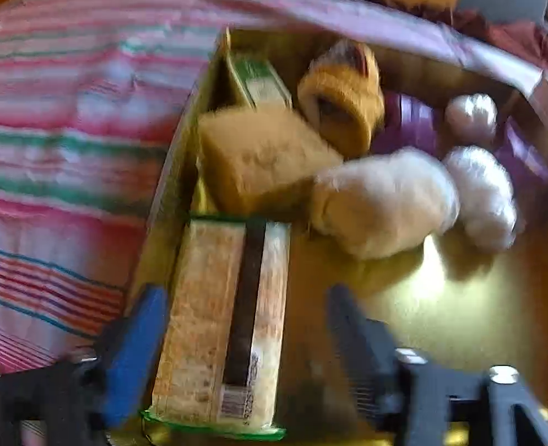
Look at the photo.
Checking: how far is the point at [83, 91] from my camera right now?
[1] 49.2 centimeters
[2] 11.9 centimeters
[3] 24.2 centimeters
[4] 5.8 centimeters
3
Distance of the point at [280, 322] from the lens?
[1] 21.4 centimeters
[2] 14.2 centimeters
2
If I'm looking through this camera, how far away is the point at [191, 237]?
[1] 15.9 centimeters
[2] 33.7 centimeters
1
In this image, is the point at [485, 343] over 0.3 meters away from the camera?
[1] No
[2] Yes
1
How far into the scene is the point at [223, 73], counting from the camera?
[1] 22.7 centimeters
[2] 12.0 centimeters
1
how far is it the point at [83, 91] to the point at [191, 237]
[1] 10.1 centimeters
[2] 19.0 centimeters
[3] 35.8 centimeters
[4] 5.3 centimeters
2
